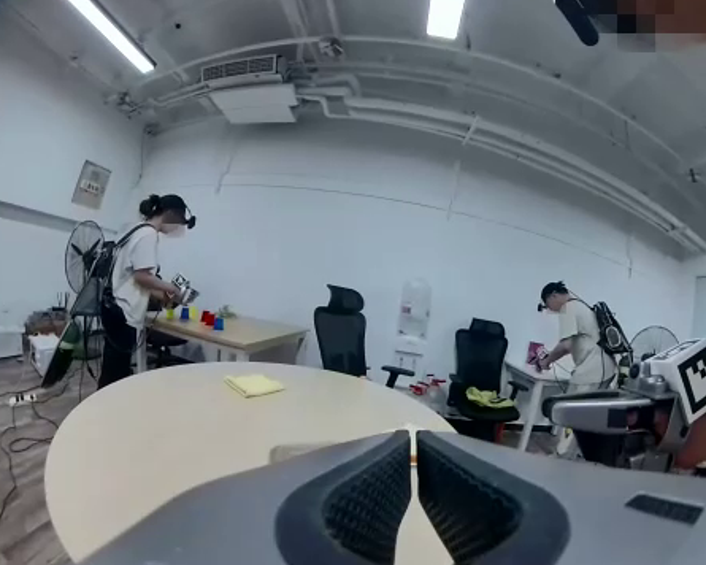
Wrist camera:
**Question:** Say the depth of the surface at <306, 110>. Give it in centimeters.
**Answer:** ~257.8 cm

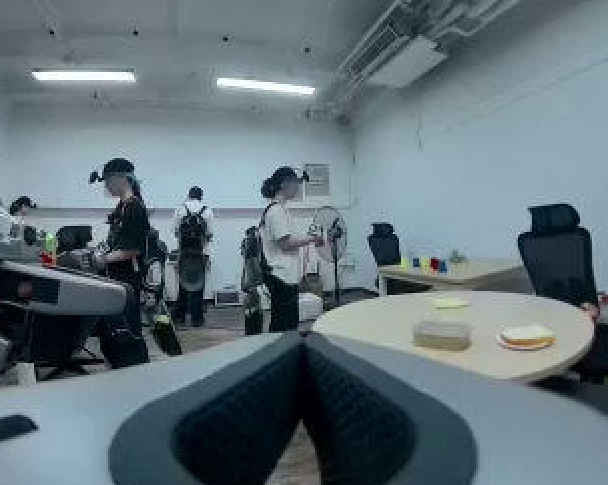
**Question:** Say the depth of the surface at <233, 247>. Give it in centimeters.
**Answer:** ~467.8 cm

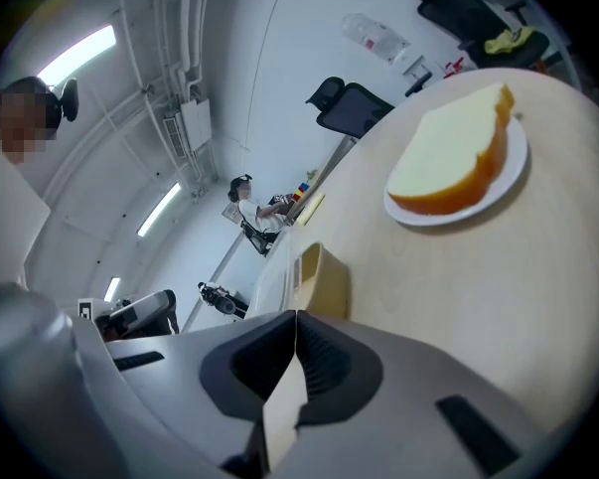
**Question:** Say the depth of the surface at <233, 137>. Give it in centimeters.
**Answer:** ~244.9 cm

